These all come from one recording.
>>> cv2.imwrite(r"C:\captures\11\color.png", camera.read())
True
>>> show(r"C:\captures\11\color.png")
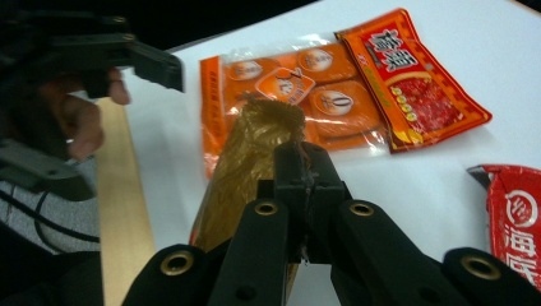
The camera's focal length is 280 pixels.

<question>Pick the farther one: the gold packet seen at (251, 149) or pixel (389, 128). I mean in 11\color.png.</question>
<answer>pixel (389, 128)</answer>
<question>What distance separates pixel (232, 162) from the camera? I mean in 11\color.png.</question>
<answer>14.4 cm</answer>
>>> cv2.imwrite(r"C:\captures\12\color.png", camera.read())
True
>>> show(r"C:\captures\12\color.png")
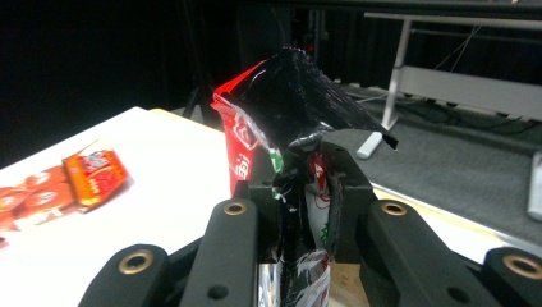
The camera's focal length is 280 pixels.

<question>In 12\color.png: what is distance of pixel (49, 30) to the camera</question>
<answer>100.5 cm</answer>
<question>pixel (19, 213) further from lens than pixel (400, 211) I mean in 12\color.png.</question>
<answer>yes</answer>
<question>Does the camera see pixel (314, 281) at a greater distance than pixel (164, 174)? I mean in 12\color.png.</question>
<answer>no</answer>
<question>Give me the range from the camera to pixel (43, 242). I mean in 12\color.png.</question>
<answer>39.8 cm</answer>
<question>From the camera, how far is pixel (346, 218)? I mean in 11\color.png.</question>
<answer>6.9 cm</answer>
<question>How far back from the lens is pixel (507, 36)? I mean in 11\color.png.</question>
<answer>32.4 cm</answer>
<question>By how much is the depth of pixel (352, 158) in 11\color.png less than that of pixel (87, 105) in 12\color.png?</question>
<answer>93.8 cm</answer>
